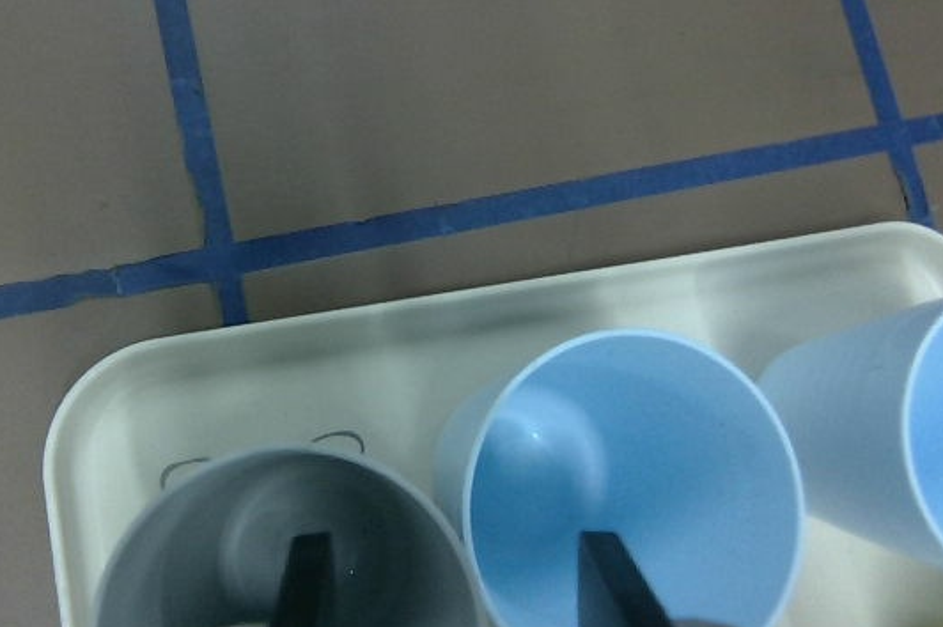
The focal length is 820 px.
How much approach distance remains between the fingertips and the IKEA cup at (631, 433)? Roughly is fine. 69 mm
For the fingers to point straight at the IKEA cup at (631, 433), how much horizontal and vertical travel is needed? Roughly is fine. Right: 54 mm, up: 9 mm
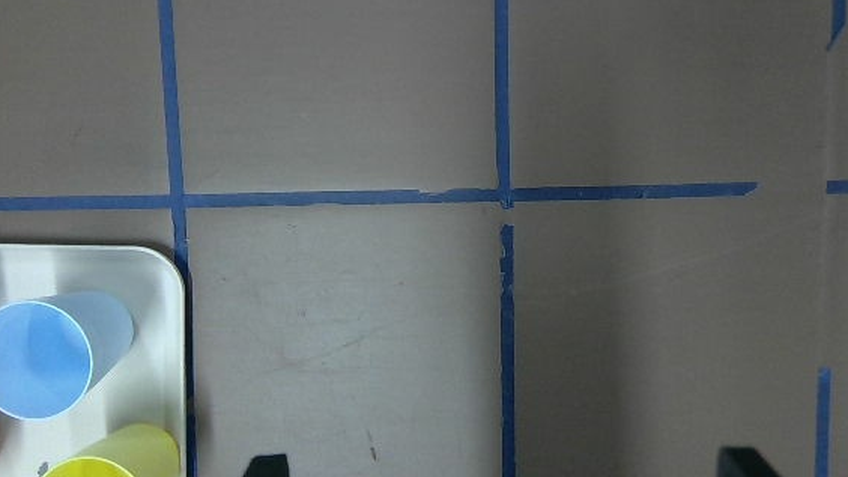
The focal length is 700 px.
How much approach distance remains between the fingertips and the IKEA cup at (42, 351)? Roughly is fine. 311 mm
